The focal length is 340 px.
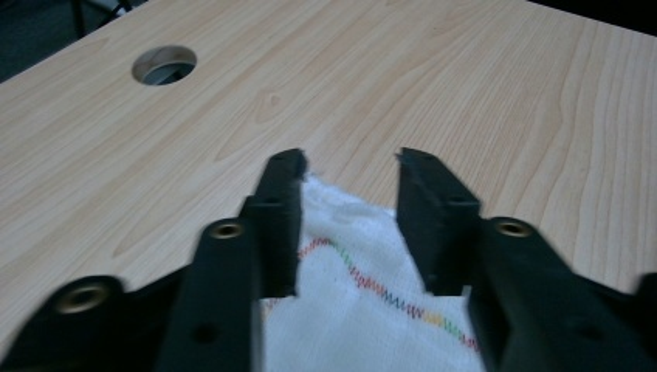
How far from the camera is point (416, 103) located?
23.9cm

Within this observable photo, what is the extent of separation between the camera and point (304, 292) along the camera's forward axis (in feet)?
0.545

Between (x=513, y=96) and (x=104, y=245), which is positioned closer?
(x=104, y=245)

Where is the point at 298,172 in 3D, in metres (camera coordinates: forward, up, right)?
(0.099, 0.004, -0.009)

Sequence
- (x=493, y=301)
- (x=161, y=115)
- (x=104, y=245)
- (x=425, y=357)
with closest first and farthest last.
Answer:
(x=493, y=301)
(x=425, y=357)
(x=104, y=245)
(x=161, y=115)

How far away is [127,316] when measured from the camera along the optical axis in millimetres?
66

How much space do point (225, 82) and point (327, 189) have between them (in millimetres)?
121

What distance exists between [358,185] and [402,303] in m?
0.071

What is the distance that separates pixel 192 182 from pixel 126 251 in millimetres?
51

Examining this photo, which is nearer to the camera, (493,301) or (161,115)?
(493,301)

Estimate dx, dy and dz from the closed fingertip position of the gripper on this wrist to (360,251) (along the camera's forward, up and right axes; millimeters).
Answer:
(66, -33, 7)

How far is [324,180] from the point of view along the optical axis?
20.2 cm

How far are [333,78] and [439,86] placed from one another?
79mm

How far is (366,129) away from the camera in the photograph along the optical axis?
8.87 inches

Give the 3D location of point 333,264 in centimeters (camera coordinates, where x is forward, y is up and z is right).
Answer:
(17.4, -4.0, 0.3)

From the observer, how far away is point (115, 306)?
6.2 centimetres

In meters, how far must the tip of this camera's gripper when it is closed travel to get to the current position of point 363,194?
0.086

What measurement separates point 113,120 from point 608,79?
0.364 metres

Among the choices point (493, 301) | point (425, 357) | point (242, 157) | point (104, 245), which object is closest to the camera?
point (493, 301)

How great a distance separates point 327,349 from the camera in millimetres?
152

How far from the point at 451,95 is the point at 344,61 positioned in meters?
0.086

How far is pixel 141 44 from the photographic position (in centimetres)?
27.7

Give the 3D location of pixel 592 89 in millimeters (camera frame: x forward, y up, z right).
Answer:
(249, 73, 197)

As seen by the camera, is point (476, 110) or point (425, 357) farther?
point (476, 110)

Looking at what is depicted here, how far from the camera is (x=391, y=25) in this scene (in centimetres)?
29.1

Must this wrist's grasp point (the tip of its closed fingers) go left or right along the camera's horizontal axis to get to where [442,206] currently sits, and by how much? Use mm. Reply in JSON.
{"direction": "right", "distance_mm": 17}

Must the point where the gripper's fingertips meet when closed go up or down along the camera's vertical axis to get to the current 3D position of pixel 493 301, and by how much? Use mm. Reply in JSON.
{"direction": "down", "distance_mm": 23}
